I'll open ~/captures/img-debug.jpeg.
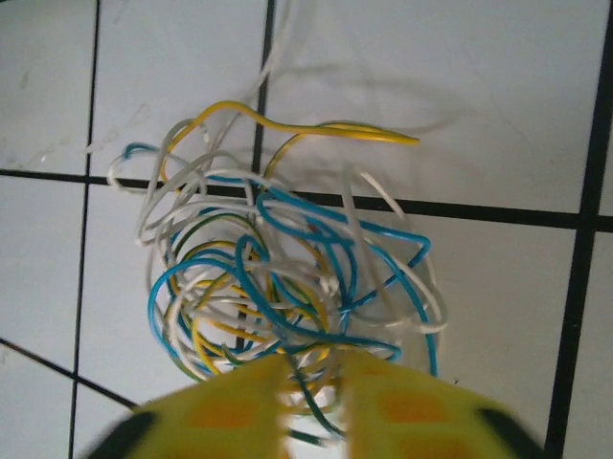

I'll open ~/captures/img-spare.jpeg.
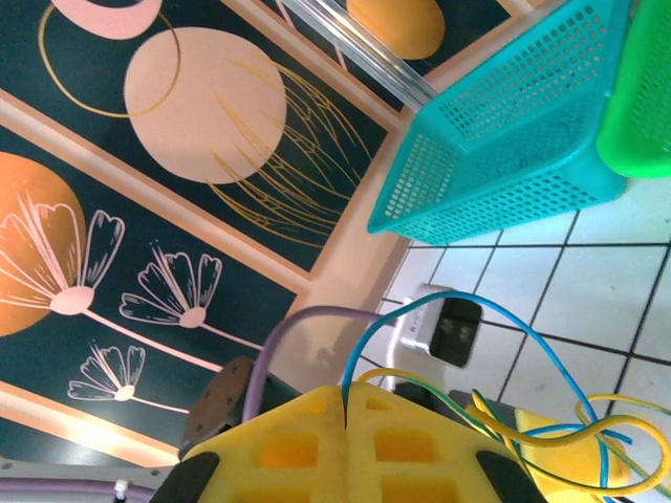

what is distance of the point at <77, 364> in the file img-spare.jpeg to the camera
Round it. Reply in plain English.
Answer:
About 61 centimetres from the camera.
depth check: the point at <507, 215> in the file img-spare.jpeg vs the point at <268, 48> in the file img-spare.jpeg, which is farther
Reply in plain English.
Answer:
It's the point at <268, 48> in the file img-spare.jpeg.
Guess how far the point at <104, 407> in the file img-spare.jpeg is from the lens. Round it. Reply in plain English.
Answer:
62 centimetres.
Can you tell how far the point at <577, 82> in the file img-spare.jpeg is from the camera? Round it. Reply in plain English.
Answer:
The point at <577, 82> in the file img-spare.jpeg sits about 53 centimetres away.
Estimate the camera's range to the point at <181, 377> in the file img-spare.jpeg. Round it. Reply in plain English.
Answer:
It's about 66 centimetres away.
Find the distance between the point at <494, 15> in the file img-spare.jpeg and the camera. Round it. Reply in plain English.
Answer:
I'd say 58 centimetres.
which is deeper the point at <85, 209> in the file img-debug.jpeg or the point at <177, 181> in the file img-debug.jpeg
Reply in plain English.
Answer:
the point at <85, 209> in the file img-debug.jpeg
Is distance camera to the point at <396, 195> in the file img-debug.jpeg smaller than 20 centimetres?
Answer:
yep
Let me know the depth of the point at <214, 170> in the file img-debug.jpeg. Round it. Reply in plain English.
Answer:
Roughly 14 centimetres.
